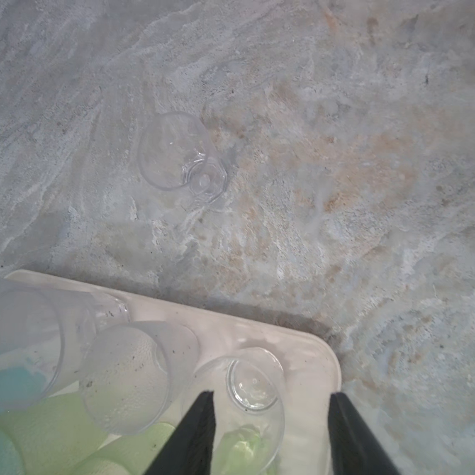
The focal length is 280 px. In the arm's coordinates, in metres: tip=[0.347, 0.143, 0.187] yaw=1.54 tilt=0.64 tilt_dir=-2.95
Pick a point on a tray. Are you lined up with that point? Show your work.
Tray: at (305, 355)
Where the gripper would land, going straight down: (299, 336)
Gap right in the picture ≈ 0.005 m
Gap up in the picture ≈ -0.017 m
Picture right, in the arm's axes = (cos(yaw), sin(yaw)) = (cos(1.54), sin(1.54)) = (0.031, 1.000)
Picture up, in the arm's axes = (-sin(yaw), cos(yaw)) = (-1.000, 0.031)
Move = gap right × picture right + gap up × picture up = 0.005 × (0.031, 1.000) + (-0.017) × (-1.000, 0.031) = (0.017, 0.004) m
Target = tip + move = (0.347, 0.143) + (0.017, 0.004) = (0.364, 0.147) m
Distance to move = √(0.017² + 0.004²) = 0.017 m
Lined up (within 0.02 m)? 0.017 < 0.02, so yes
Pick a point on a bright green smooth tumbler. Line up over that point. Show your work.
Bright green smooth tumbler: at (12, 455)
Where the gripper would land, going straight down: (299, 336)
Gap right in the picture ≈ -0.191 m
Gap up in the picture ≈ -0.065 m
Picture right, in the arm's axes = (cos(yaw), sin(yaw)) = (cos(1.54), sin(1.54)) = (0.031, 1.000)
Picture up, in the arm's axes = (-sin(yaw), cos(yaw)) = (-1.000, 0.031)
Move = gap right × picture right + gap up × picture up = -0.191 × (0.031, 1.000) + (-0.065) × (-1.000, 0.031) = (0.059, -0.193) m
Target = tip + move = (0.347, 0.143) + (0.059, -0.193) = (0.406, -0.050) m
Distance to move = √(0.059² + (-0.193)²) = 0.202 m
Lined up before moving (within 0.02 m)? 0.202 ≥ 0.02, so no
